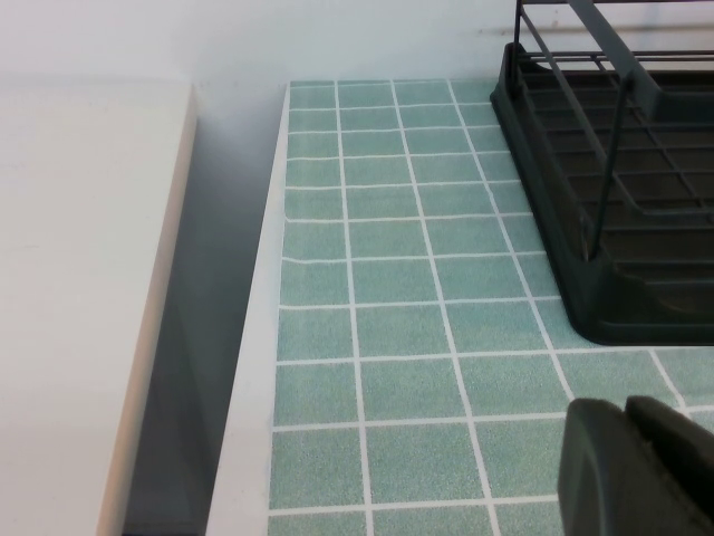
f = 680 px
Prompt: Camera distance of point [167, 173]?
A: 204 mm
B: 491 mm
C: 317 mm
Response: B

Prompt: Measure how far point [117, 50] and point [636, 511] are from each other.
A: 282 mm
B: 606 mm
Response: B

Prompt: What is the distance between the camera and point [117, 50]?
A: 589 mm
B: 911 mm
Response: A

